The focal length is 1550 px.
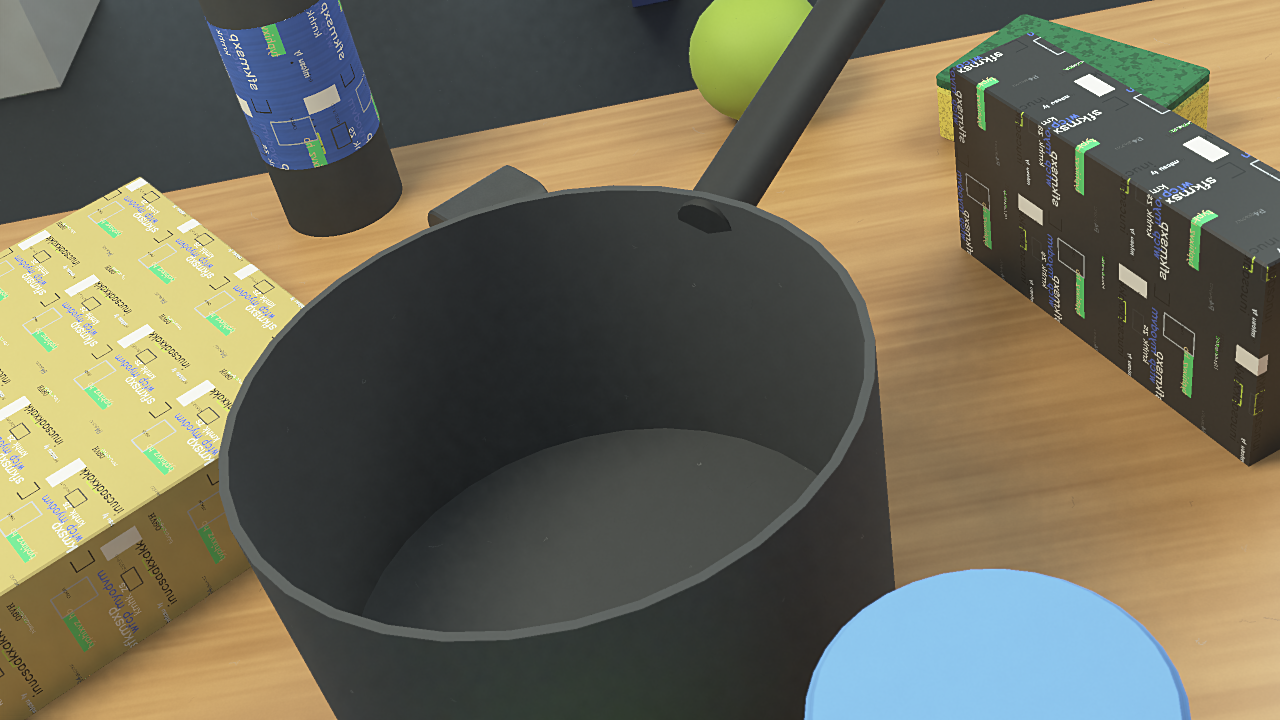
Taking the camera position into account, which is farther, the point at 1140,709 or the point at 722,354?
the point at 722,354

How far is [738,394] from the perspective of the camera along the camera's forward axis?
0.577 meters

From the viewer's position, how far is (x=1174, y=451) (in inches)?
21.74

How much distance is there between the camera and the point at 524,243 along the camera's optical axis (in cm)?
55.2

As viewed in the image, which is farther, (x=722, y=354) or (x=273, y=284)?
(x=273, y=284)

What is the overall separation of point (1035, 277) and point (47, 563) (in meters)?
0.384

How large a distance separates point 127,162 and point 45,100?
14.24 inches

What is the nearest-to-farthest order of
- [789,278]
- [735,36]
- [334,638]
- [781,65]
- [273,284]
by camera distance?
1. [334,638]
2. [789,278]
3. [781,65]
4. [273,284]
5. [735,36]

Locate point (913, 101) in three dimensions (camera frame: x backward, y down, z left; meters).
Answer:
(-0.756, -0.126, -0.133)

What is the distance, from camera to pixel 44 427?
0.595 meters

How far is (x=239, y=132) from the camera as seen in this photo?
2.641 meters

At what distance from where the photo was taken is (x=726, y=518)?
0.562 metres

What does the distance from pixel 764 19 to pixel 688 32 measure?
1931mm

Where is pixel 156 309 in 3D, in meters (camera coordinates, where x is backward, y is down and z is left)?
(-0.642, -0.021, 0.200)

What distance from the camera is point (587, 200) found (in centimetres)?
54.1

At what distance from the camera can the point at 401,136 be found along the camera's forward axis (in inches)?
99.58

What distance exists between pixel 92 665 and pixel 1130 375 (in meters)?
0.398
